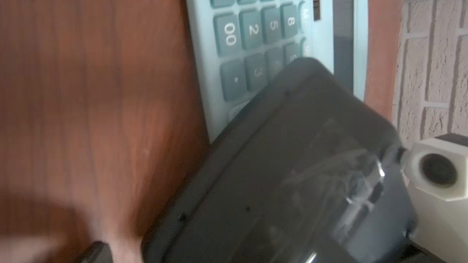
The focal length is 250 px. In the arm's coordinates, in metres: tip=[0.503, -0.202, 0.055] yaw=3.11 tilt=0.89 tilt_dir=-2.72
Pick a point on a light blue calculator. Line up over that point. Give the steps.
Light blue calculator: at (279, 3)
Going straight down, the gripper lands at: (201, 238)
Error right in the picture ≈ 0.077 m
Error up in the picture ≈ 0.098 m
Picture right, in the arm's axes = (cos(yaw), sin(yaw)) = (cos(3.11), sin(3.11)) = (-1.000, 0.032)
Picture up, in the arm's axes = (-sin(yaw), cos(yaw)) = (-0.032, -1.000)
Move = error right · picture right + error up · picture up = 0.077 · (-1.000, 0.032) + 0.098 · (-0.032, -1.000) = (-0.080, -0.096) m
New position = tip + move = (0.503, -0.202) + (-0.080, -0.096) = (0.423, -0.298) m
Distance to move = √((-0.080)² + (-0.096)²) = 0.125 m
Lined up to begin with (within 0.02 m)? 0.125 ≥ 0.02, so no
